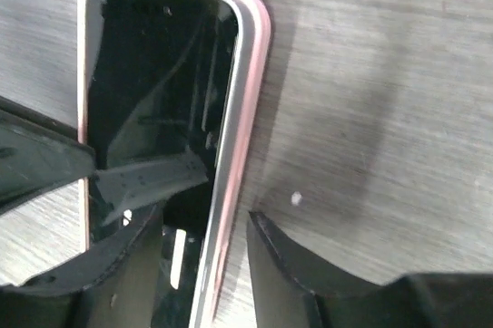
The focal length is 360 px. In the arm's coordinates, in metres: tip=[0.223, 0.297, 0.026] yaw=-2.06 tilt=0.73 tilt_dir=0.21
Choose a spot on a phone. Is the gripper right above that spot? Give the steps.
Phone: at (173, 47)
Going straight down, the gripper lands at: (203, 219)
Offset right in the picture ≈ -0.010 m
Offset up in the picture ≈ 0.068 m
Picture right, in the arm's axes = (cos(yaw), sin(yaw)) = (cos(-2.06), sin(-2.06)) = (-0.470, -0.883)
Picture up, in the arm's axes = (-sin(yaw), cos(yaw)) = (0.883, -0.470)
Move = offset right × picture right + offset up × picture up = -0.010 × (-0.470, -0.883) + 0.068 × (0.883, -0.470) = (0.065, -0.023) m
Target = tip + move = (0.223, 0.297) + (0.065, -0.023) = (0.288, 0.274) m
Length of the move = √(0.065² + (-0.023)²) = 0.069 m
Lined up (within 0.02 m)? 0.069 ≥ 0.02, so no
